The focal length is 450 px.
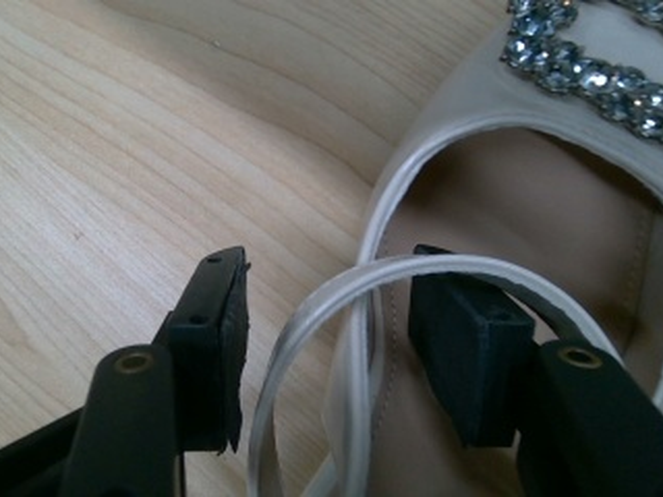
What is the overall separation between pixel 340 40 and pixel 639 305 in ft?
0.350

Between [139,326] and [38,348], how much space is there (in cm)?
3.4

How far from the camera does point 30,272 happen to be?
13.6cm

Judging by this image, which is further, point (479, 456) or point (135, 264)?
point (135, 264)

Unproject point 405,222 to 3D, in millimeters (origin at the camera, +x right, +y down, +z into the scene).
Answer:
(19, -7, 120)

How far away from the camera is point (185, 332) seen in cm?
6.8

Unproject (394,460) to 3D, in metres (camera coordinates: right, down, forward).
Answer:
(0.016, 0.054, 0.115)

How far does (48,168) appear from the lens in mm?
138

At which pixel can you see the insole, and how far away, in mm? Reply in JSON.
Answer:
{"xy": [527, 208], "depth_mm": 115}

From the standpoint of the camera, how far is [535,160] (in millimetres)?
114

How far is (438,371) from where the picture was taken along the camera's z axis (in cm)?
8.8

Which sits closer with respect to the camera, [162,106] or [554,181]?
[554,181]

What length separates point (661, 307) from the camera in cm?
10.4

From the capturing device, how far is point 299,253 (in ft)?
0.444

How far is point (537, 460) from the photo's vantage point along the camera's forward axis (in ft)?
0.223

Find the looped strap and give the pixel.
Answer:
(301, 319)

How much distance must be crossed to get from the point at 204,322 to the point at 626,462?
57mm

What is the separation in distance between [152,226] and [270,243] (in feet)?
0.124

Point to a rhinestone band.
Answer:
(620, 81)

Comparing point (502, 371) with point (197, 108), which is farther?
point (197, 108)
